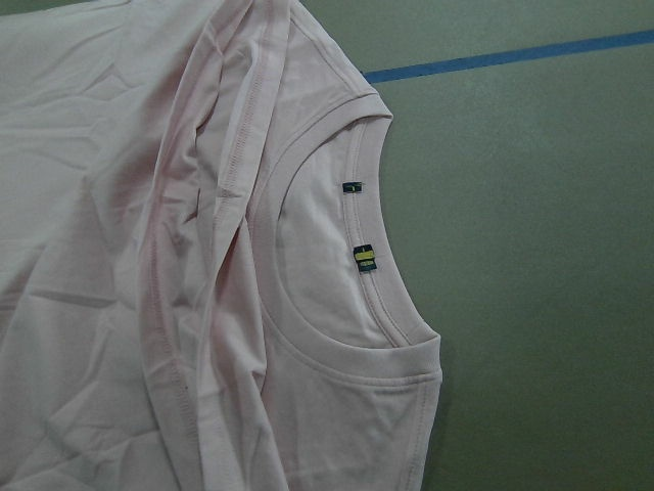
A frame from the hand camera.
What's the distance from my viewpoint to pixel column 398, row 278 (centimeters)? 28.7 cm
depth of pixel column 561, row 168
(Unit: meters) 0.295 m
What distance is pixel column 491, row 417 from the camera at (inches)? 10.0 in
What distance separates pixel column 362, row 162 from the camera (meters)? 0.318 m
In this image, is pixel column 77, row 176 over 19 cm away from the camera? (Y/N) Y
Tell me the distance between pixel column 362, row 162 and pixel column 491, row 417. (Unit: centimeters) 17.4 cm
